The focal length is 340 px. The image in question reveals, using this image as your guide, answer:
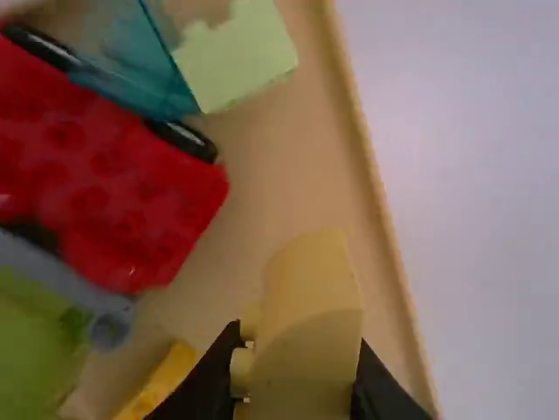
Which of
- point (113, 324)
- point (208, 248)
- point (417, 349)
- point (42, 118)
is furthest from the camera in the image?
point (417, 349)

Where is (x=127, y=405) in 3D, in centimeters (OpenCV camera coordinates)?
(-6.9, 8.4, 14.7)

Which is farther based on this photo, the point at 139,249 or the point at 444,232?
the point at 444,232

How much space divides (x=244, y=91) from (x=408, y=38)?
7.1 cm

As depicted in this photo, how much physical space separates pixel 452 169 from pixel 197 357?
144 millimetres

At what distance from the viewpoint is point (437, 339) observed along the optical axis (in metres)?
0.169

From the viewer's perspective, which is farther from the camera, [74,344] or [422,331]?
[422,331]

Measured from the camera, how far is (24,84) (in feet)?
0.328

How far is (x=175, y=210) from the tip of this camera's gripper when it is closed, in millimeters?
56

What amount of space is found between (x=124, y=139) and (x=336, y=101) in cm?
7.6

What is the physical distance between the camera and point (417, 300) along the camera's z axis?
6.38 inches

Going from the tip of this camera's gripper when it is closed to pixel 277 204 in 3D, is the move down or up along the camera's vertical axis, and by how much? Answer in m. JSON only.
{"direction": "up", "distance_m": 0.038}

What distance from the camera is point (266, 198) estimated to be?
0.140 m

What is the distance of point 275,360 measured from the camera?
63mm

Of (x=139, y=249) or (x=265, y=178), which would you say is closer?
(x=139, y=249)

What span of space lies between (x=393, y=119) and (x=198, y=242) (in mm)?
95

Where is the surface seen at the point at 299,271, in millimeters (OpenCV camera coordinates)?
(3, 13, 75)

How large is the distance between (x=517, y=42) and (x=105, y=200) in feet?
0.525

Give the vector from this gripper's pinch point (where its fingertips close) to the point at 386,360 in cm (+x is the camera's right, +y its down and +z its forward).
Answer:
(4.9, 3.9, 7.4)

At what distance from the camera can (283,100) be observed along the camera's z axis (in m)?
0.128

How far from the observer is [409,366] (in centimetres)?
16.9

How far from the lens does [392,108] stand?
13.5 centimetres

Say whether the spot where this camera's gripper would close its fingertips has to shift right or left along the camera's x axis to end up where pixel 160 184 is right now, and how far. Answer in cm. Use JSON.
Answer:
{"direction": "left", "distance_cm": 4.1}

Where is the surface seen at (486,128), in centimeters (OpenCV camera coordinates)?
(8.1, -3.5, 13.8)

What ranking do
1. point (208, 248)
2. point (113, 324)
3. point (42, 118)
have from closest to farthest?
point (42, 118)
point (113, 324)
point (208, 248)

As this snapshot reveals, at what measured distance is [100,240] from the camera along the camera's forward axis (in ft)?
0.375

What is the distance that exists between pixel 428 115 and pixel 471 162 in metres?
0.028
